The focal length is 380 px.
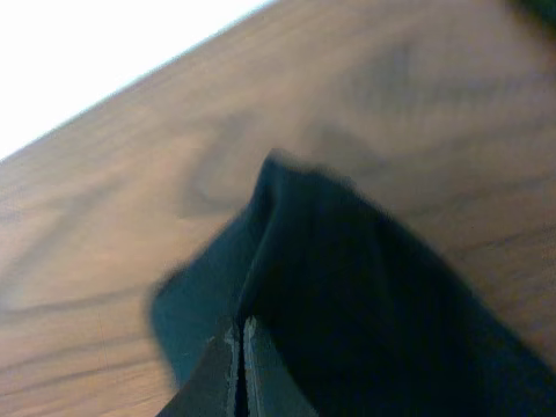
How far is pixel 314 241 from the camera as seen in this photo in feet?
0.470

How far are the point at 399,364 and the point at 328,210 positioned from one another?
5.7 cm

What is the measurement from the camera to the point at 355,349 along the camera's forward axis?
0.424ft

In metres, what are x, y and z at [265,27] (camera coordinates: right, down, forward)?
(-0.006, -0.092, 0.189)

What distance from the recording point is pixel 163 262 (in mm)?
166

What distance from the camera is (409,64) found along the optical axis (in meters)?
0.156

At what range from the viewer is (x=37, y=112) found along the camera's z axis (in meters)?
0.210

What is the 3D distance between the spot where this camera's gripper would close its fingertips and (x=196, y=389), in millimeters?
36

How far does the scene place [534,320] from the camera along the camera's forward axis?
0.380 ft

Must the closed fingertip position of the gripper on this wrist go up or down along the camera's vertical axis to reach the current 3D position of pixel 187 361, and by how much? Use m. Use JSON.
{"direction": "down", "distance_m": 0.026}

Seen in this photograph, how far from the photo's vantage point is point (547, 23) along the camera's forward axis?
0.142 meters

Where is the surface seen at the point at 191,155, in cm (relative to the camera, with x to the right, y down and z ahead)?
(-4.2, -2.6, 18.0)

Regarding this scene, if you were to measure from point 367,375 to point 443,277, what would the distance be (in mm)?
40

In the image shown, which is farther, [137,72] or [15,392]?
[137,72]

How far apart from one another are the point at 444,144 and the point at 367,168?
0.090 feet

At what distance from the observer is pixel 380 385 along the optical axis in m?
0.124

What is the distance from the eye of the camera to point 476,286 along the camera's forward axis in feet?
0.405

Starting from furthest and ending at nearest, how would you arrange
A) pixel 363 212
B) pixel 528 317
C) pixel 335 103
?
pixel 335 103, pixel 363 212, pixel 528 317

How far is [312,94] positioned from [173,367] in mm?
129

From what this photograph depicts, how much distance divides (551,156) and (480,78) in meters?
0.038

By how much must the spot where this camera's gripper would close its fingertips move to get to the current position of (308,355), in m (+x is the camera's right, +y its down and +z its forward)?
(0.020, 0.017, 0.038)

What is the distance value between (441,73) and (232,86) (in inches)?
3.65

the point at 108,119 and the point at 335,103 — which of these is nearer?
the point at 335,103

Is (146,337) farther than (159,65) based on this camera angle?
No

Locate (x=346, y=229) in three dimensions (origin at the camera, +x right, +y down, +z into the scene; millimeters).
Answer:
(25, 8, 141)

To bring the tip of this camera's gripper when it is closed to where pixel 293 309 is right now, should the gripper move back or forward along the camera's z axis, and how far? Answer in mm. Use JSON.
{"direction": "forward", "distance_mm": 43}

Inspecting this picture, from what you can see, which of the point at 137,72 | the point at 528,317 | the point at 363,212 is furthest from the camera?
the point at 137,72
